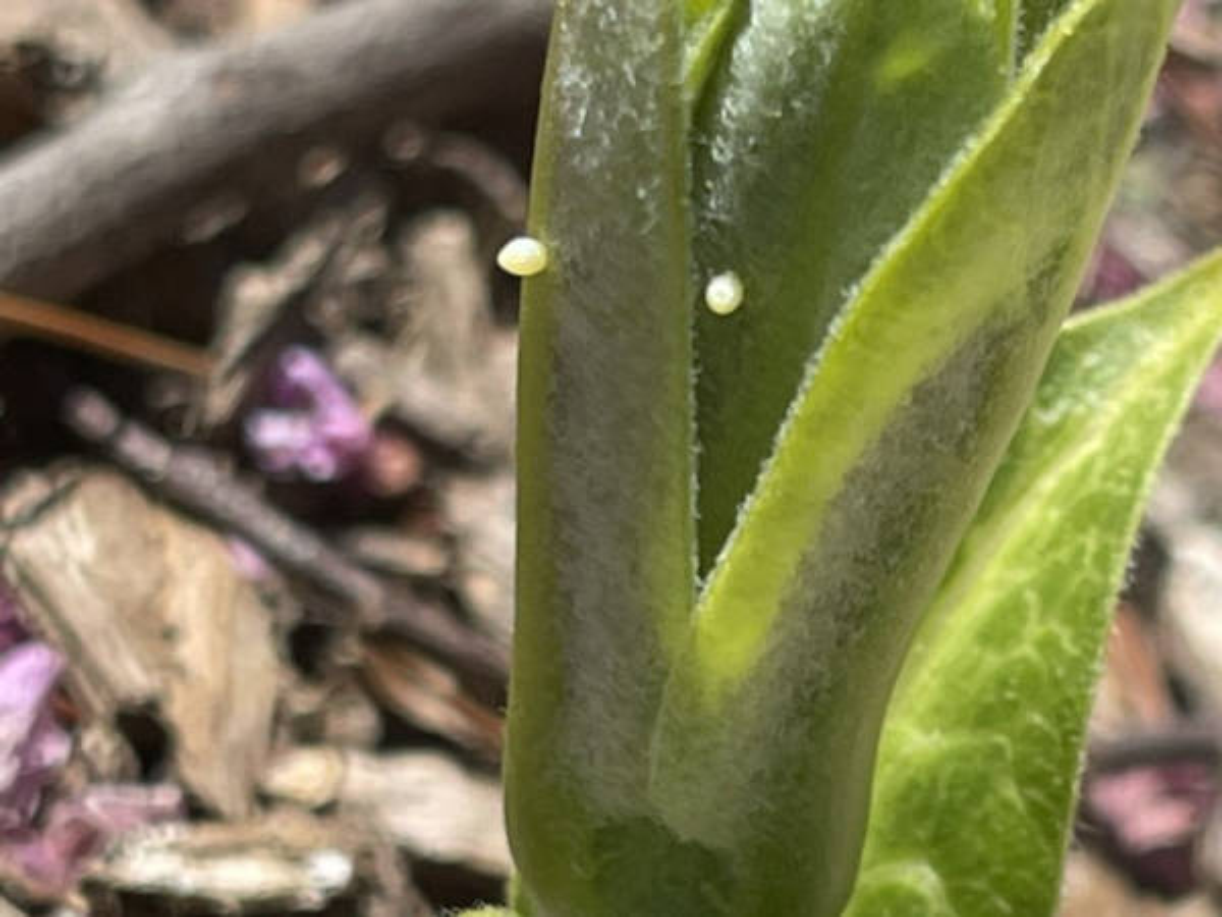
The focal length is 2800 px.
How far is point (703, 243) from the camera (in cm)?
13.4
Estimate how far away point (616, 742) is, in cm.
13.9
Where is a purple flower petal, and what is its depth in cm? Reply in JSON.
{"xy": [308, 422], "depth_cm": 22.2}
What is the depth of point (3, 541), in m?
0.204
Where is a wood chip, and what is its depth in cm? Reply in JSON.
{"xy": [404, 801], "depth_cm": 19.8}
